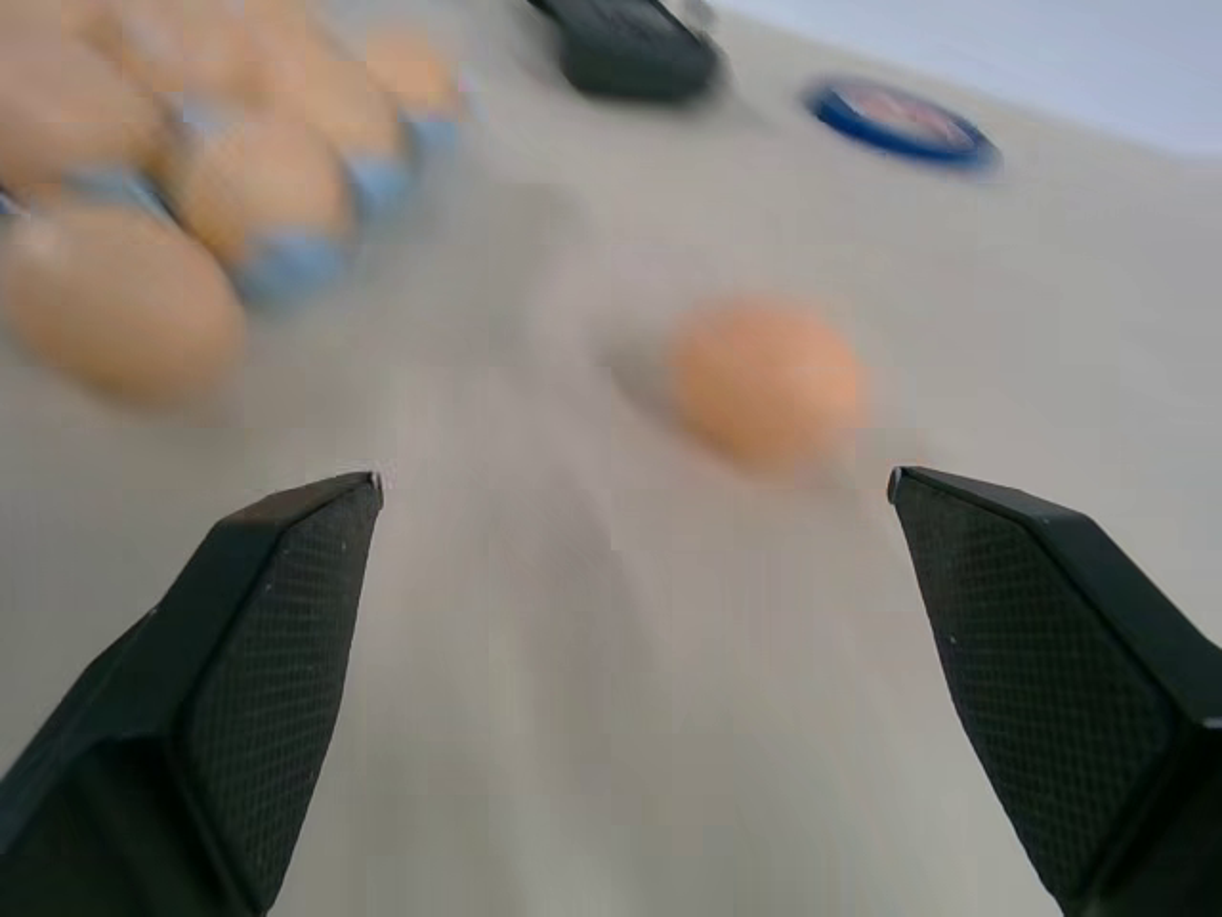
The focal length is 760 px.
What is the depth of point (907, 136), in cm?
45.3
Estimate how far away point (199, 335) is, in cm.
17.2
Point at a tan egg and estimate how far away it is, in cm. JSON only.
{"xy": [111, 297], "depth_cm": 16.1}
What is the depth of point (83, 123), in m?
0.189
